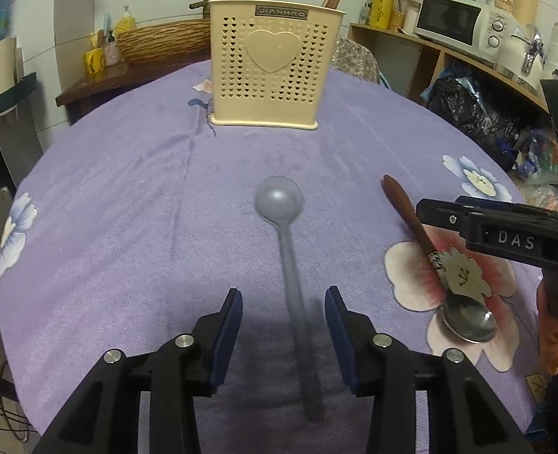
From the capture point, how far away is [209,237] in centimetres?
16.3

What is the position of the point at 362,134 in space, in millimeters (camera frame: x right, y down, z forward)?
(109, -123, 303)

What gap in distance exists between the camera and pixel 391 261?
0.17m

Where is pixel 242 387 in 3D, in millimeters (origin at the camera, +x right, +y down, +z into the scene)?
(-18, 78, 103)

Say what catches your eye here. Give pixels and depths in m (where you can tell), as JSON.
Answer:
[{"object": "beige perforated utensil holder", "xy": [268, 65], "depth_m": 0.227}, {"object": "wicker basket", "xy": [160, 40], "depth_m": 0.536}, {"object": "microwave", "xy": [454, 21]}, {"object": "grey plastic spoon", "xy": [289, 265], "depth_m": 0.156}]

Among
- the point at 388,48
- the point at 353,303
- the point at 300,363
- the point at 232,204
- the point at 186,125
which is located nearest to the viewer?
the point at 300,363

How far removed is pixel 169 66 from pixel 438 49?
90.9 cm

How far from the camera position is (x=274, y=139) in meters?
0.26

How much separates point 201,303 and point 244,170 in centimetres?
12.6

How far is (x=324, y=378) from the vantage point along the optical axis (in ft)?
0.36

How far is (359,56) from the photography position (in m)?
0.72

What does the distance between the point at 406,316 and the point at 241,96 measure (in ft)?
0.88

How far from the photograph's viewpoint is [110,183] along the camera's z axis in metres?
0.19

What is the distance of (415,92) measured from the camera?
0.96 m

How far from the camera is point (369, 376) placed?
2.46 inches

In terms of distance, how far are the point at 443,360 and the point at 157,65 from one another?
0.87m

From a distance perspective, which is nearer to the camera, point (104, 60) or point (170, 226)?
point (170, 226)

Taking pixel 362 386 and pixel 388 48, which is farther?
pixel 388 48
